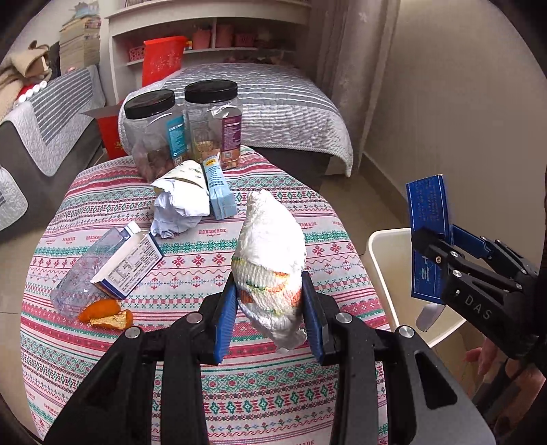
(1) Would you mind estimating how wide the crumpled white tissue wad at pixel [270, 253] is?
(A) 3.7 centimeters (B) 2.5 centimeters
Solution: A
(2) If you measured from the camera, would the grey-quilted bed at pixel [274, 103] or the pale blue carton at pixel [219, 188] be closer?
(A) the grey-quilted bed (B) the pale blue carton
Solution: B
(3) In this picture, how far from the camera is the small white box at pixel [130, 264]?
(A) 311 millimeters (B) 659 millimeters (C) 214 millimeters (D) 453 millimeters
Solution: C
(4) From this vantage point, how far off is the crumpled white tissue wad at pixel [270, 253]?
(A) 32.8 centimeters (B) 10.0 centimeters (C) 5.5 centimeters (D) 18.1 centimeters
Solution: B
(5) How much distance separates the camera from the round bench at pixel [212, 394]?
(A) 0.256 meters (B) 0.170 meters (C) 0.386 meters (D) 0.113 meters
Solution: B
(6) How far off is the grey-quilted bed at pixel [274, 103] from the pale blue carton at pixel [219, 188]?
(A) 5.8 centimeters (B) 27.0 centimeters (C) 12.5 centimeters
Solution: B
